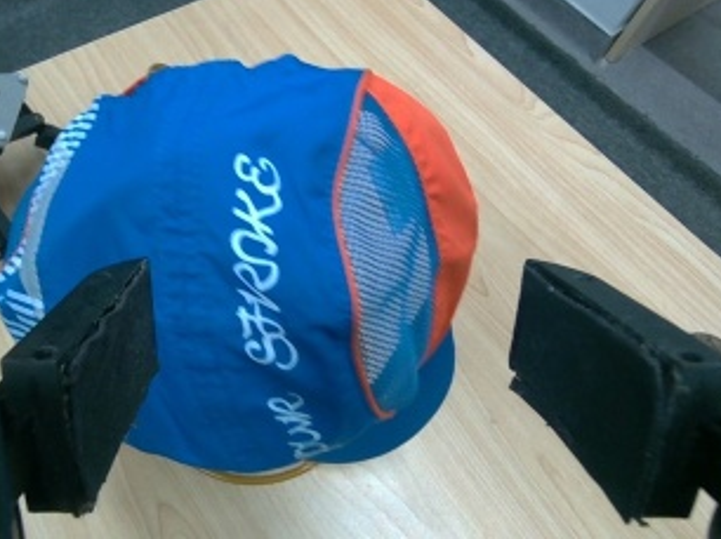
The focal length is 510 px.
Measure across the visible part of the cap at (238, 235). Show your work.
True size ≈ 13.2 cm
Endpoints: (198, 466), (268, 63)
Apparent size = √((268 − 198)² + (466 − 63)²) = 409 px
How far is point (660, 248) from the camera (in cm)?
42.2
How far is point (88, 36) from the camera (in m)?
1.358
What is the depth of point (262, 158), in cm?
13.5
